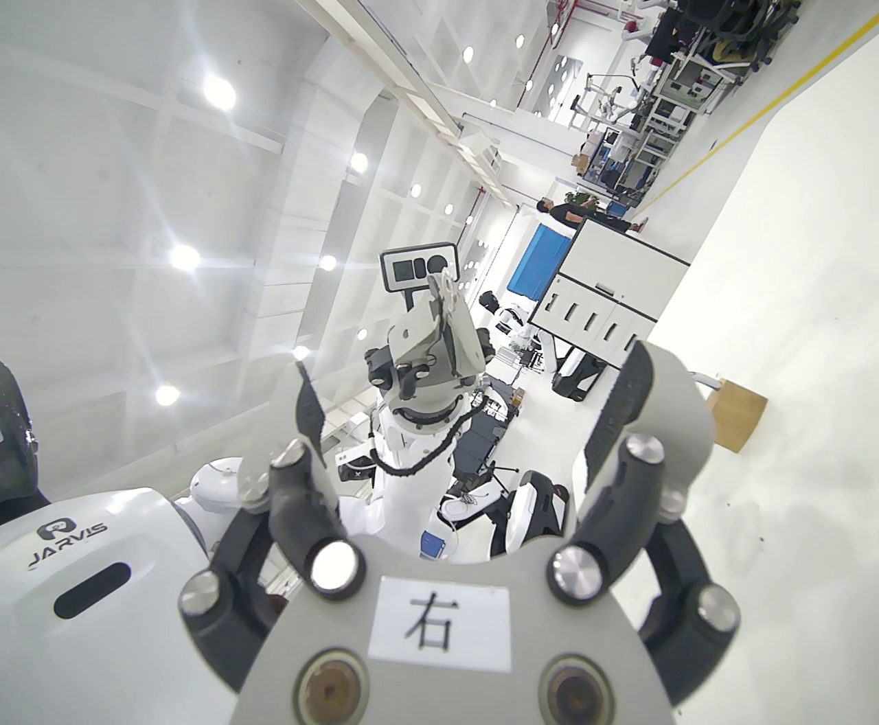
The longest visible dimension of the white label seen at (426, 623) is 26mm.
